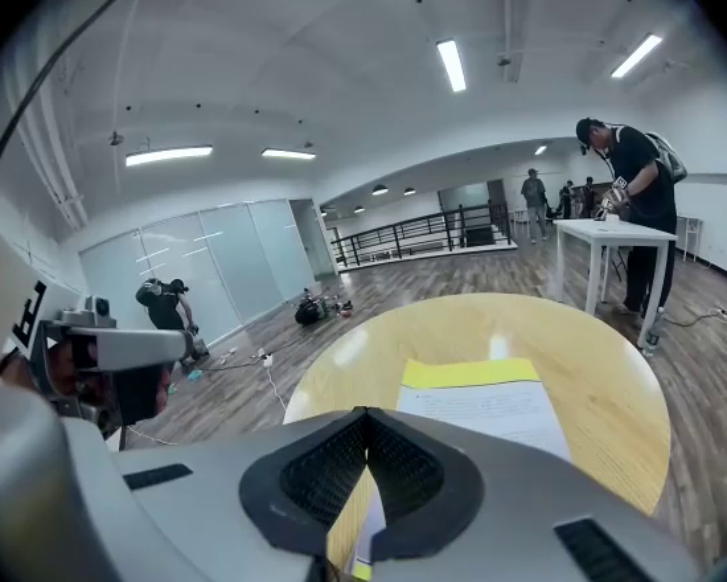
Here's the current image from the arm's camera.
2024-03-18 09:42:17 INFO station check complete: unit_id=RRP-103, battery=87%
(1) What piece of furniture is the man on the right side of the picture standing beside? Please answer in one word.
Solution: Table
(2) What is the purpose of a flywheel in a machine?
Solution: A flywheel stores rotational energy and helps to keep the speed of the machine steady.
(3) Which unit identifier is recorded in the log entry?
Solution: RRP-103
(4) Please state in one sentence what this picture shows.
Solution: The picture shows a gripper's view over a round wooden table with printed paper on it, in a large room where several people are present.
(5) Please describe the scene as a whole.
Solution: The scene is a spacious indoor room with a wood-look floor, white walls and bright ceiling lights. A gripper is positioned in front of a round table holding a printed document with a yellow band, while a man in dark clothing works at a white table on the right. Another person bends over near glass panels on the left, and more people stand in the background near a dark railing.
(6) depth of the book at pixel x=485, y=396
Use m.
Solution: 0.20
